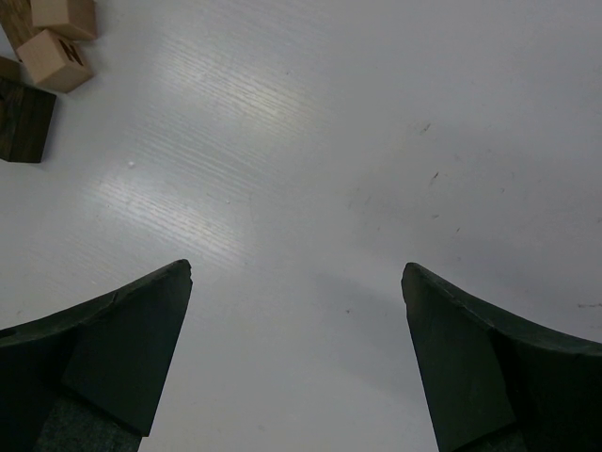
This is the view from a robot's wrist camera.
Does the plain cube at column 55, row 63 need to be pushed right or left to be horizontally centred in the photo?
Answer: right
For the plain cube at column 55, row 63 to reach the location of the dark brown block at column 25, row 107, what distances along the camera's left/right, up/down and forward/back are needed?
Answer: 3.0 centimeters left, 2.8 centimeters down, 1.2 centimeters forward
